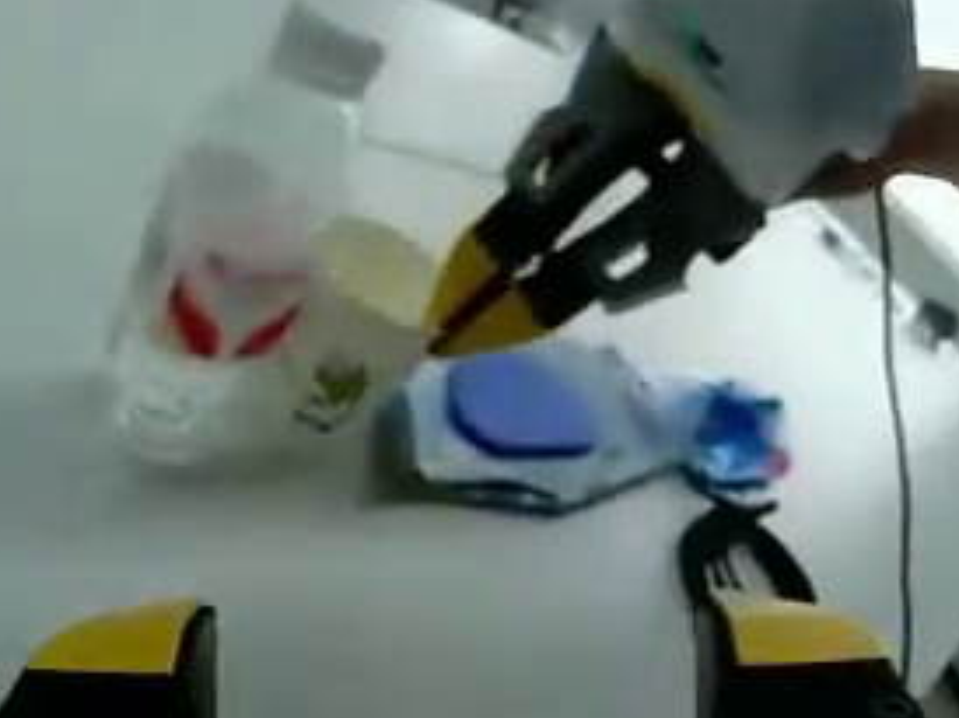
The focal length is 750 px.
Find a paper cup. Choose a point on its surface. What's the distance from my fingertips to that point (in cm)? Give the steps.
Where the fingertips would meet: pixel (422, 581), depth ≈ 12.4 cm
Paper cup: pixel (351, 348), depth ≈ 26.6 cm
Ahead = object depth − fingertip depth = 26.6 − 12.4 = 14.2 cm
Right of the fingertips ≈ -2.8 cm
Down from the fingertips ≈ -3.1 cm
Distance = √(ahead² + right² + down²) = √(14.2² + (-2.8)² + (-3.1)²) = 14.8 cm
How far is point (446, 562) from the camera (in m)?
0.305
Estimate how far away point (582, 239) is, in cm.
25.6
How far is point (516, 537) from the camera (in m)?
0.339
